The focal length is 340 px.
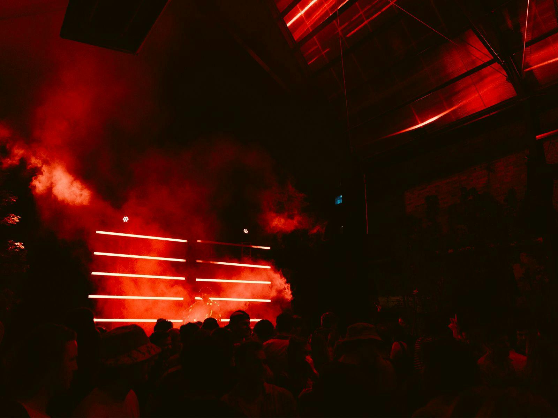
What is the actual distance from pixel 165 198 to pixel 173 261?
2.45m

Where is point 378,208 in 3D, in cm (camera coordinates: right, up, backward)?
(369, 1, -1256)

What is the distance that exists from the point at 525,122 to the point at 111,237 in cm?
1182

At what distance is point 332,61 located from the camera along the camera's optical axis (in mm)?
11711

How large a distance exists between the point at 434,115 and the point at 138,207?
34.2ft

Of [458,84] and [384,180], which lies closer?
[458,84]

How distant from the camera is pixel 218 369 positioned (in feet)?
5.70

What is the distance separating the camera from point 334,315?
213 inches

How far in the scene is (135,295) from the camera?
10.4 m

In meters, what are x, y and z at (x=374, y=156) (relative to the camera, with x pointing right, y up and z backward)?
(3.52, 1.96, -12.59)

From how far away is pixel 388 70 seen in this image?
432 inches

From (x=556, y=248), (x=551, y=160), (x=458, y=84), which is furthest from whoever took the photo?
(x=458, y=84)

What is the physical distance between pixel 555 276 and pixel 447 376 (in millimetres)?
6110

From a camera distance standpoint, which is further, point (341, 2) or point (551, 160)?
point (341, 2)

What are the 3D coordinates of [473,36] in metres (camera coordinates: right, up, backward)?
(5.40, 4.81, -9.46)

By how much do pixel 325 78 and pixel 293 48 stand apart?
1516mm

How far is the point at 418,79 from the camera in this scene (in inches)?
422

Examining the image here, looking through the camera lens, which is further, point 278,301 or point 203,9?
point 278,301

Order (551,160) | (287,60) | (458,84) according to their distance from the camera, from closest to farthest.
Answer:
(551,160)
(458,84)
(287,60)

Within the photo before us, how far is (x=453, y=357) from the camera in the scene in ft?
6.56

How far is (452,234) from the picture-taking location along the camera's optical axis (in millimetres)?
9234

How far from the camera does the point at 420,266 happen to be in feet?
30.6

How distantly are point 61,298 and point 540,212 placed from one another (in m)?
11.8
